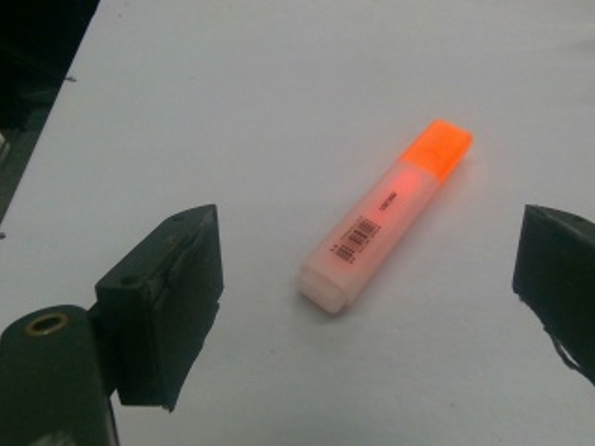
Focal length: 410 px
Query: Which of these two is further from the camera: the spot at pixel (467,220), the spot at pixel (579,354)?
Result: The spot at pixel (467,220).
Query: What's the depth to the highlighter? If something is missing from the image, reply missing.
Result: 0.172 m.
